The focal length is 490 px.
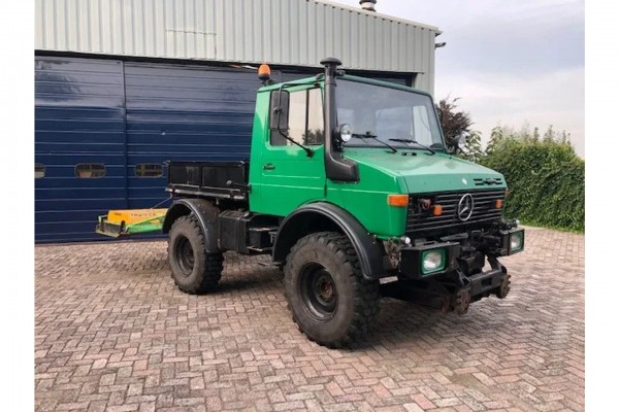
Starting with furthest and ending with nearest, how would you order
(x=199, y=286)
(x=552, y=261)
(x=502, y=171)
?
(x=502, y=171), (x=552, y=261), (x=199, y=286)

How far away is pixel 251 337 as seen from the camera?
14.9 feet

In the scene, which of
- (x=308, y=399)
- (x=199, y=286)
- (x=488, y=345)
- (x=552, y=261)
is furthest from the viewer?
(x=552, y=261)

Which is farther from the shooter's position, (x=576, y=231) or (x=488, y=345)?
(x=576, y=231)

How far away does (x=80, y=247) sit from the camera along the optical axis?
360 inches

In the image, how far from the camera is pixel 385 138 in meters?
4.68

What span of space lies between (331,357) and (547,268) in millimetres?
5038

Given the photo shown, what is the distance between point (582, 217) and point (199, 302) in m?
9.22

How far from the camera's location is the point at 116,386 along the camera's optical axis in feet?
11.7

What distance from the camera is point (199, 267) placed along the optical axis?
230 inches

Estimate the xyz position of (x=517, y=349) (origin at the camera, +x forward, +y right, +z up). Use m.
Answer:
(4.30, 1.83, -1.27)

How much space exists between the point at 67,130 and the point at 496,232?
8027mm

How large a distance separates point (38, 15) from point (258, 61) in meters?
4.02

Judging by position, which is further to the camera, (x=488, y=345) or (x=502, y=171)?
(x=502, y=171)

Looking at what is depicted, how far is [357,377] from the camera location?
3.71 metres

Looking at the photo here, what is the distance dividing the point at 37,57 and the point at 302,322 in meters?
7.70

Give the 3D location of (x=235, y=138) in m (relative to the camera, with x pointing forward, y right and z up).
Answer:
(10.32, -1.56, 1.43)

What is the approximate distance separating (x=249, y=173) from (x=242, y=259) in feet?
9.93

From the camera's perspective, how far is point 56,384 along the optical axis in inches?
141

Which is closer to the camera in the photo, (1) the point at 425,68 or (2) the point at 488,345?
(2) the point at 488,345

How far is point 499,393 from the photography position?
349 cm

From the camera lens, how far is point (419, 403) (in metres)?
3.35

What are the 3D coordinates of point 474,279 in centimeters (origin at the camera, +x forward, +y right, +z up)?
(421, 142, -64)
